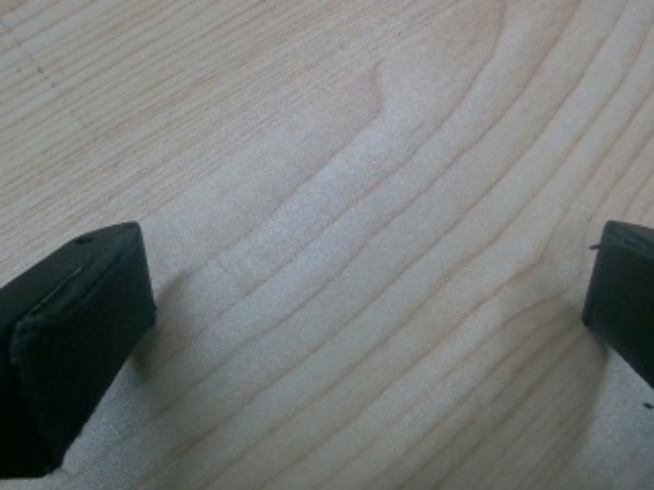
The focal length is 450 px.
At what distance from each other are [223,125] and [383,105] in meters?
0.042

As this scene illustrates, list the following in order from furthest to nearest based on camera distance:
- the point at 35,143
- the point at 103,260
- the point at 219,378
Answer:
the point at 35,143
the point at 219,378
the point at 103,260

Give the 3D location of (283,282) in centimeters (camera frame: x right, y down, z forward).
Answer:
(-1.0, 0.9, 10.1)

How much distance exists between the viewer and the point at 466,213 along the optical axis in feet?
0.349

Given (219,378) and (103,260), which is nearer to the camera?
(103,260)

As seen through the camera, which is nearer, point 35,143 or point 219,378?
point 219,378

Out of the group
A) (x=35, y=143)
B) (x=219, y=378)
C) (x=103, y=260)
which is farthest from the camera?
(x=35, y=143)

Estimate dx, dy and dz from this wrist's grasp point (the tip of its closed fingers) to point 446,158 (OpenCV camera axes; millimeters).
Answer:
(18, -24, 1)

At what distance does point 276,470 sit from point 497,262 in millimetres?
65

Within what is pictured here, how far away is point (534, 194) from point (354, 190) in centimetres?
4.4

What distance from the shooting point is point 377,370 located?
0.094m

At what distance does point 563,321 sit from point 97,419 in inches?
3.98

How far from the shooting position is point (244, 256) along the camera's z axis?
10.3cm

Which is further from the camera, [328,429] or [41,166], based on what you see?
[41,166]

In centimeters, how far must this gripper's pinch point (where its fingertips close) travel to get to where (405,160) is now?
2.5

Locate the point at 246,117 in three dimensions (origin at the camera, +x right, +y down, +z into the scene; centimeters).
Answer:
(-2.1, -3.4, 11.7)

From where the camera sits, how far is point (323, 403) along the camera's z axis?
9.1 cm

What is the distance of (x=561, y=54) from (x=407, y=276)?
3.20 inches

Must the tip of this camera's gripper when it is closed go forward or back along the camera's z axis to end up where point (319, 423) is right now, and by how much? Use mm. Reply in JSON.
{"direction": "back", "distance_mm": 21}

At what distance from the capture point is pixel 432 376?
0.093 meters

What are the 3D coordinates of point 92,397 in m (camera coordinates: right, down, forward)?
(-0.036, 0.023, 0.068)

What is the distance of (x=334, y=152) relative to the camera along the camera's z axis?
0.371 ft

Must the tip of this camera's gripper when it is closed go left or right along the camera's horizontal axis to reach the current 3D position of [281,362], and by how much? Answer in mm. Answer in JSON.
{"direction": "left", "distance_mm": 22}

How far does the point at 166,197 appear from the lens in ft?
0.357

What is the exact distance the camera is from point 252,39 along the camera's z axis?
0.415 ft

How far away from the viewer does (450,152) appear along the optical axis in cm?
11.3

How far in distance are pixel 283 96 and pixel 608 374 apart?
0.102 metres
